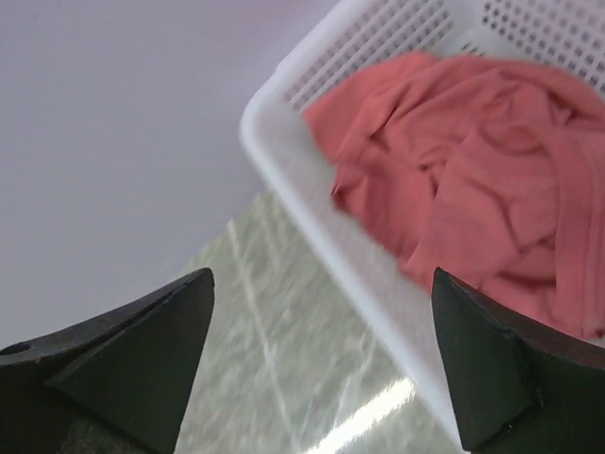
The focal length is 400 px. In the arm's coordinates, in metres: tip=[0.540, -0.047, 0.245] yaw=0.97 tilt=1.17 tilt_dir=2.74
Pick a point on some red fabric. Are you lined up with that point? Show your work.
Red fabric: at (489, 171)
Where the gripper would land if lowered straight down: (424, 306)
Error right in the image ≈ 0.053 m
Error up in the image ≈ 0.097 m
Image right, in the arm's axes = (cos(yaw), sin(yaw)) = (cos(0.97), sin(0.97)) = (0.565, 0.825)
Image up, in the arm's axes = (-sin(yaw), cos(yaw)) = (-0.825, 0.565)
Move = error right × image right + error up × image up = 0.053 × (0.565, 0.825) + 0.097 × (-0.825, 0.565) = (-0.050, 0.099) m
Target = tip + move = (0.540, -0.047) + (-0.050, 0.099) = (0.490, 0.052) m
Distance to move = √((-0.050)² + 0.099²) = 0.111 m
Lined up (within 0.02 m)? 0.111 ≥ 0.02, so no
